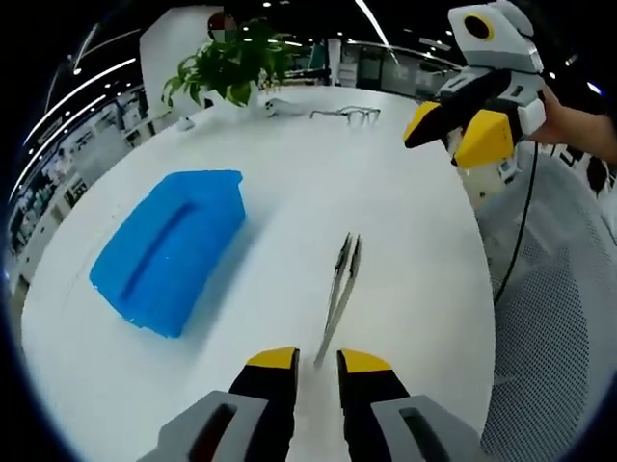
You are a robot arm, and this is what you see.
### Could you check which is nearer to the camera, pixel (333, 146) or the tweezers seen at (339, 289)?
The tweezers seen at (339, 289).

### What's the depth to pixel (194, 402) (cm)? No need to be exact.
10 cm.

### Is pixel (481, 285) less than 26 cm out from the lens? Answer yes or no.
Yes.

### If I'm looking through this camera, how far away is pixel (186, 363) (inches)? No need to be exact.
5 in.

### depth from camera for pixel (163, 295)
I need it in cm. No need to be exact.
11 cm.

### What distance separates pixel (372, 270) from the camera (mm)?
174 mm.

